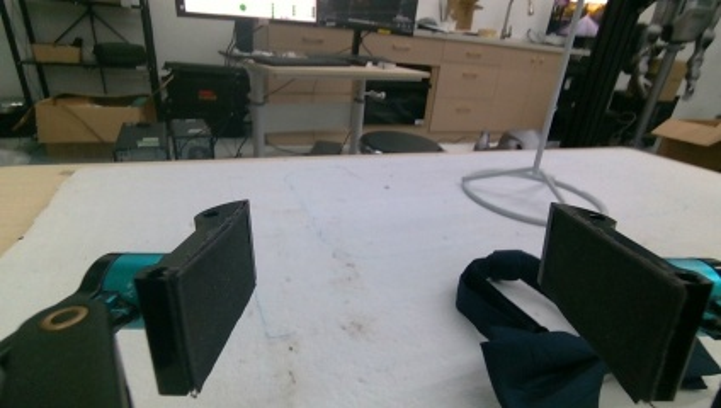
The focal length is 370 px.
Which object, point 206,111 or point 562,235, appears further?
point 206,111

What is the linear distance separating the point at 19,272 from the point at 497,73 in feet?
10.693

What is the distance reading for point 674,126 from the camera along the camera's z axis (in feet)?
5.955

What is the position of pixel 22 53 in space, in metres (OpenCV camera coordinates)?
(-2.142, -0.956, 2.329)

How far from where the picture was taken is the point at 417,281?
229mm

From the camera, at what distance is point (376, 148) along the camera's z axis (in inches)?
50.74

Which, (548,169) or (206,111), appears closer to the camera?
(548,169)

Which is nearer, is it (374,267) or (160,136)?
(374,267)

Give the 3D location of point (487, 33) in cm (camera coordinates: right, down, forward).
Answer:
(110.0, -149.0, 319.7)

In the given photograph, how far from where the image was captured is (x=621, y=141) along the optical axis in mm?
3088

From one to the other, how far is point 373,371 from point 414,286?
7.0 centimetres

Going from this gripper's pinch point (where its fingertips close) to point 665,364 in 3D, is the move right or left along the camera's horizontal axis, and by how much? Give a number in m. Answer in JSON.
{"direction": "right", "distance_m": 0.043}

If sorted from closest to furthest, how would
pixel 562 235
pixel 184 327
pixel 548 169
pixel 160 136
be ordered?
1. pixel 184 327
2. pixel 562 235
3. pixel 548 169
4. pixel 160 136

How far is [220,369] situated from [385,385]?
2.81 inches

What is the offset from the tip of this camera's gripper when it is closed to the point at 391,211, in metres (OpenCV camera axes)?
(0.017, -0.001, 0.205)

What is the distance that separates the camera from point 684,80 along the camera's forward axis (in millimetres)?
2965

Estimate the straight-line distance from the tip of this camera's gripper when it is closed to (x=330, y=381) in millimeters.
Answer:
85

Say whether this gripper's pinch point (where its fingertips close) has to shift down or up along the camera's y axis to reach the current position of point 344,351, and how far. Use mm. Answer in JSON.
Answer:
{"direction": "down", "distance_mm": 62}

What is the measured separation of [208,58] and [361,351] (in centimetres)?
305.5

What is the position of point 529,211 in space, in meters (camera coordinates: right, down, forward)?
(0.158, 0.007, 0.345)

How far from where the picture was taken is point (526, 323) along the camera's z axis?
180 mm

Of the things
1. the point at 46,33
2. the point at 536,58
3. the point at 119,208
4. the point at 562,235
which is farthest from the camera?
the point at 536,58

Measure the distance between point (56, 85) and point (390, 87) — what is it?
7.516ft

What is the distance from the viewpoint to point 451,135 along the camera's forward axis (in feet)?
10.055

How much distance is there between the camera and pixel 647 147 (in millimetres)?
2951

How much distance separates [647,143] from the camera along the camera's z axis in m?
3.014

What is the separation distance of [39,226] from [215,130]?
254.6 cm
